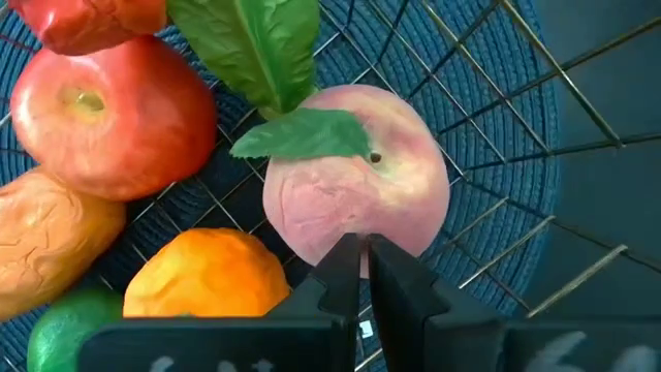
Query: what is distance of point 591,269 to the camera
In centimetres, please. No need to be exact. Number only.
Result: 18
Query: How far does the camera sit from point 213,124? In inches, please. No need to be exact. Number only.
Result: 6
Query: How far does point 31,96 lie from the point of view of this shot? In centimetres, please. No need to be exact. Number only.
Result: 13
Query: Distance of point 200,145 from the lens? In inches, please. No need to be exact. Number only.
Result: 6
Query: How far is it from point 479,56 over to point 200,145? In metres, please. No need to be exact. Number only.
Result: 0.15
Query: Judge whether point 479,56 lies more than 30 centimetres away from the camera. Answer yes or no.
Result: No
